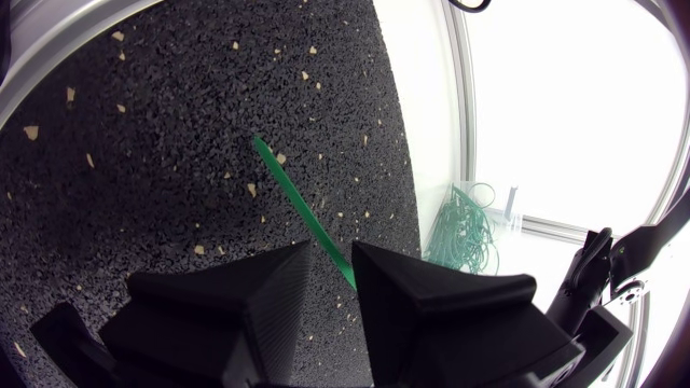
Prompt: By what amount is the point at x=533, y=85 deeper than the point at x=414, y=17? Give it in mm. Just the number.
Response: 125

Prompt: camera to the point at x=396, y=67 distance pls
Give it in mm. Just the number.
Response: 236

Prompt: Where along the depth axis is the point at x=527, y=134, counting from the camera? Give it in mm. Just the number.
Response: 472

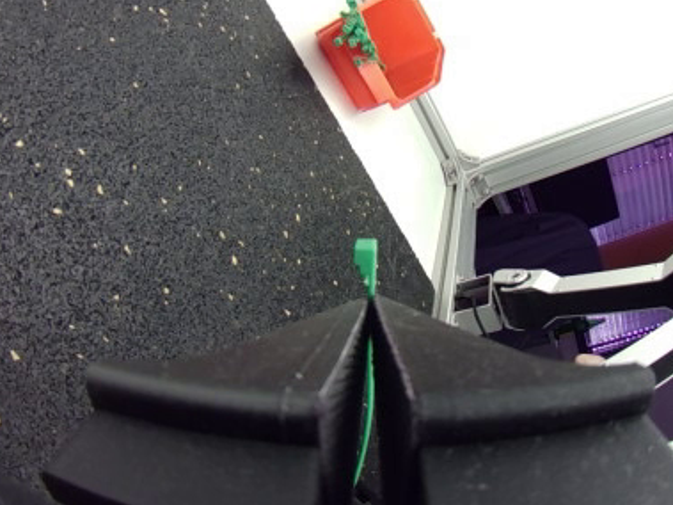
Prompt: camera to the point at x=517, y=143 distance pls
Give it in mm. Just the number.
Response: 787

Prompt: Where along the depth axis is the point at x=551, y=89, counting from the camera? Give it in mm. Just the number.
Response: 686

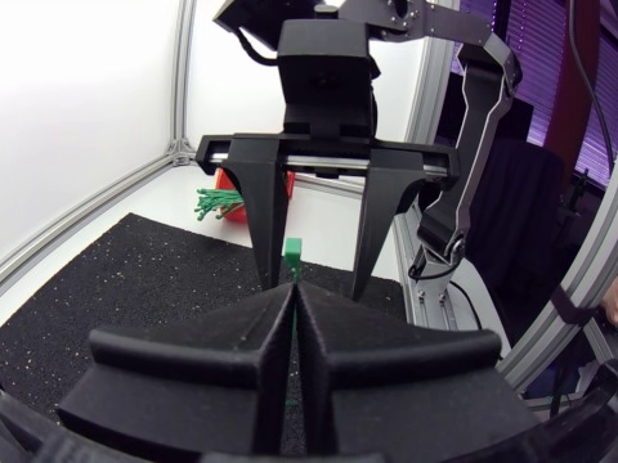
Prompt: camera to the point at x=501, y=88 distance pls
Give it in mm. Just the number.
Response: 311

Prompt: Where along the depth axis is the point at x=59, y=257, counting from the camera? Give it in mm. Just the number.
Response: 409

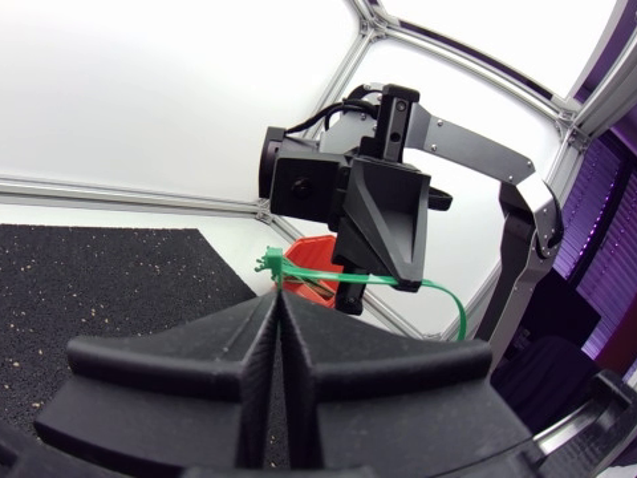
Prompt: camera to the point at x=85, y=252 distance pls
Give it in mm. Just the number.
Response: 362

Prompt: Where along the depth axis is the point at x=365, y=124, counting from the camera? Give it in mm. Just the number.
Response: 232

